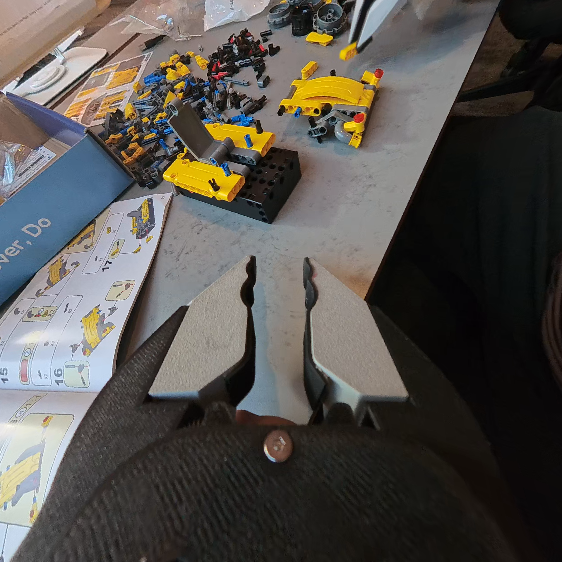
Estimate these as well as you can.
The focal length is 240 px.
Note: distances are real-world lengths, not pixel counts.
The vector from the spot at pixel [396, 151] to the spot at pixel [342, 413] has a length of 21.2 centimeters.
From the viewpoint of this photo, the spot at pixel [547, 367] is 19.9 centimeters away.
The spot at pixel [350, 157] is more remote from the camera than the spot at pixel [16, 546] by 8.3 centimeters.
A straight line from the spot at pixel [547, 367] to the spot at pixel [350, 157] would be 24.5 centimeters long.
